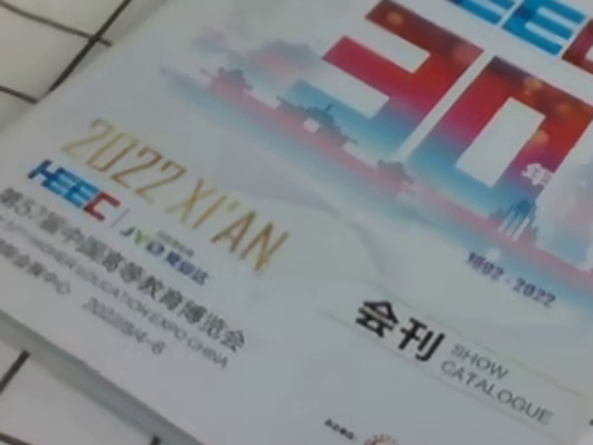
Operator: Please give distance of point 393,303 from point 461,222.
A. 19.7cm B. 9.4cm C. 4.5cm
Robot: C
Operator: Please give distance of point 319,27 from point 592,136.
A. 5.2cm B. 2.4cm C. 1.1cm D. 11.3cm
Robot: D
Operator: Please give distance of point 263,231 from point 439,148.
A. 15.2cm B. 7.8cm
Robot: B
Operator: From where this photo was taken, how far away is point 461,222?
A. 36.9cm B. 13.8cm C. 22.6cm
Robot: A
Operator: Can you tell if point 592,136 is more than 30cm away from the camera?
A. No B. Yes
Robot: B
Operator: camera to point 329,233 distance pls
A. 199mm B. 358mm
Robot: B
